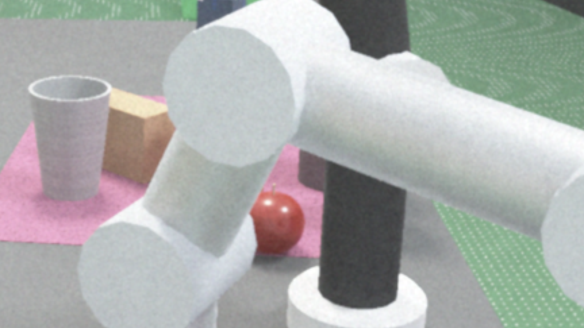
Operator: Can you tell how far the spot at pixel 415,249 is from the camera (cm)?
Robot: 114.7
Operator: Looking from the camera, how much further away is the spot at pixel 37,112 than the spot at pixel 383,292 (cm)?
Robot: 21.8
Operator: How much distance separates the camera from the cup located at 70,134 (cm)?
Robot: 116.7
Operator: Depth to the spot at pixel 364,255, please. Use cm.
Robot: 93.5
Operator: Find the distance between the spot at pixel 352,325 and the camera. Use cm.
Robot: 93.2
